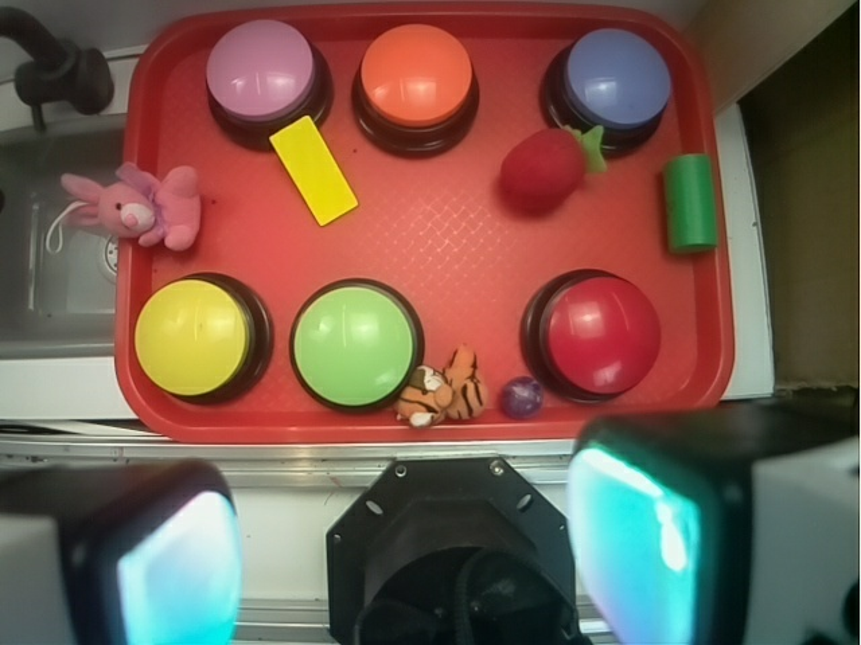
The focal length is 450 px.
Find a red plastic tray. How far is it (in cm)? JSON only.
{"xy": [432, 257], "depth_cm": 30.7}
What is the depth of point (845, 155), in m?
0.25
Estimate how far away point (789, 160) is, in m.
0.30
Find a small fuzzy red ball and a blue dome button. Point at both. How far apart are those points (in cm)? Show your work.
Small fuzzy red ball: pixel (544, 169), depth ~ 27.0 cm
Blue dome button: pixel (616, 79), depth ~ 27.7 cm
Gap across the image ~ 8.3 cm
Depth gap = 27.7 - 27.0 = 0.7 cm
Distance = sqrt(gap across the image**2 + depth gap**2) = sqrt(8.3**2 + 0.7**2) = 8.3 cm
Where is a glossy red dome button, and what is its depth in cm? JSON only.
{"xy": [597, 333], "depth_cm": 26.7}
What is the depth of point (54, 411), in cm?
30.3
